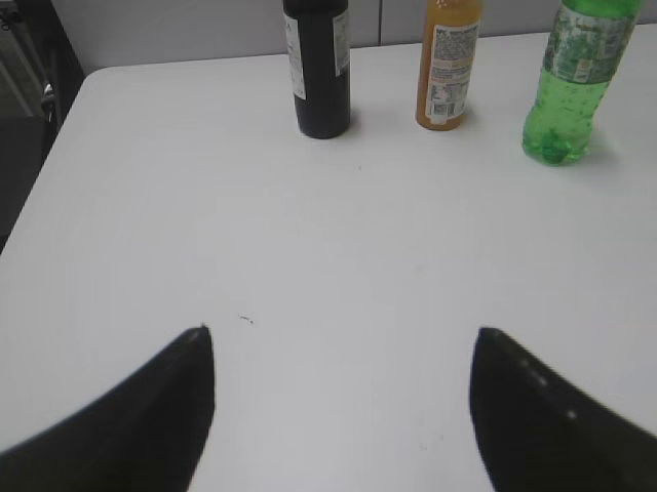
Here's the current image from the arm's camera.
Query: What's the z-distance of the surface at (x=568, y=427) from the camera?
[1] 0.289 metres [2] 0.077 metres [3] 0.149 metres [4] 0.040 metres
Result: [2] 0.077 metres
Query: What's the z-distance of the surface at (x=401, y=41) from the camera?
[1] 0.421 metres [2] 0.670 metres [3] 0.264 metres [4] 1.067 metres
Result: [2] 0.670 metres
Query: What's the z-distance of the table at pixel (x=307, y=256) from the camera?
[1] 0.428 metres [2] 0.273 metres
Result: [1] 0.428 metres
Query: What's the z-distance of the surface at (x=448, y=160) from the camera?
[1] 0.273 metres [2] 0.934 metres [3] 1.729 metres [4] 0.505 metres
Result: [4] 0.505 metres
Query: What's the z-distance of the surface at (x=595, y=16) from the camera?
[1] 3.176 metres [2] 0.761 metres [3] 0.373 metres [4] 1.555 metres
Result: [3] 0.373 metres
Query: What's the z-distance of the surface at (x=576, y=455) from the camera?
[1] 0.073 metres [2] 0.046 metres
Result: [1] 0.073 metres
Query: How far away does the surface at (x=198, y=67) sit from the point where this was shot?
[1] 1.053 metres [2] 0.643 metres [3] 0.393 metres
Result: [2] 0.643 metres
Query: Report the depth value at the surface at (x=477, y=17).
[1] 0.452 metres [2] 0.684 metres [3] 0.299 metres [4] 0.197 metres
Result: [1] 0.452 metres
